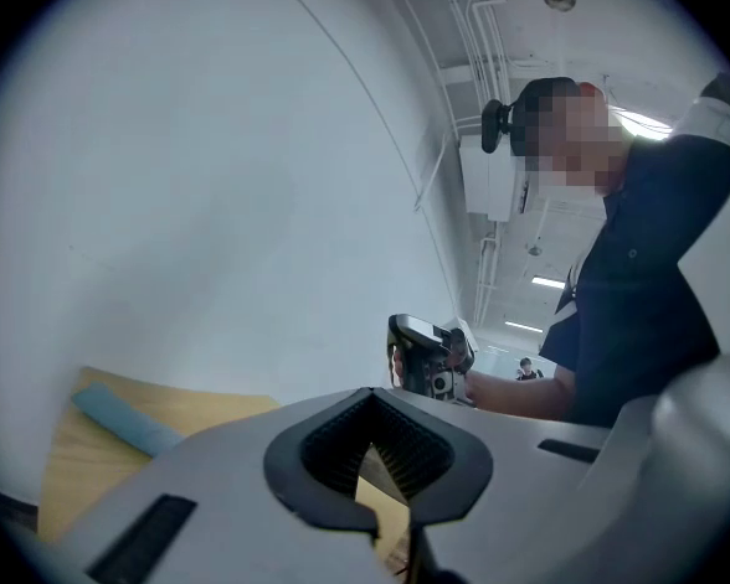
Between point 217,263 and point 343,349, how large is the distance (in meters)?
0.69

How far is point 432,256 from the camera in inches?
67.89

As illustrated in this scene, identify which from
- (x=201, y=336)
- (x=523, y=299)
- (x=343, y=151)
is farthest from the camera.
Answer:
(x=523, y=299)

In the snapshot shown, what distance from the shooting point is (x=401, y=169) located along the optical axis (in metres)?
1.03

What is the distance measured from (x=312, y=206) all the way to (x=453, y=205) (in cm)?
202.0

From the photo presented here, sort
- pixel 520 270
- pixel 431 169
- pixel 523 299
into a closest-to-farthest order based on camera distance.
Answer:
1. pixel 431 169
2. pixel 520 270
3. pixel 523 299

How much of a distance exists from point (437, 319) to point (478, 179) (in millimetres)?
1738

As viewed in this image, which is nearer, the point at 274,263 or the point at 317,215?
the point at 274,263

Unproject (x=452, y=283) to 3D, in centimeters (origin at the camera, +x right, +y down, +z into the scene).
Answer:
(131.4, -13.3, 265.5)

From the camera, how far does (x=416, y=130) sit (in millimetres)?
1075

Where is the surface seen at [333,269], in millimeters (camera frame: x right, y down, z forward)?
(-134, -95, 786)

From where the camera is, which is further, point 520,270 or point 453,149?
point 520,270

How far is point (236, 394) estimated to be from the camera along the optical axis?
1.706ft

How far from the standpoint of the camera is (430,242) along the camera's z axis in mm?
1600

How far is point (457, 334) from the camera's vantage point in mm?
284

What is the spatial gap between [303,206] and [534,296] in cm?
548.5

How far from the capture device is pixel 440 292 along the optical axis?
2205mm

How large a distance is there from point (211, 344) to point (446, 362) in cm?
60.4

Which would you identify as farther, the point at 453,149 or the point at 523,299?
the point at 523,299

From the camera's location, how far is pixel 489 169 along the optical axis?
1377 millimetres

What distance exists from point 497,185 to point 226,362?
2388 millimetres

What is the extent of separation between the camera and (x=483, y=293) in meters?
3.52

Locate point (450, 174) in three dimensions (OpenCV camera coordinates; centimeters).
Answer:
(93.1, -131.0, 176.4)
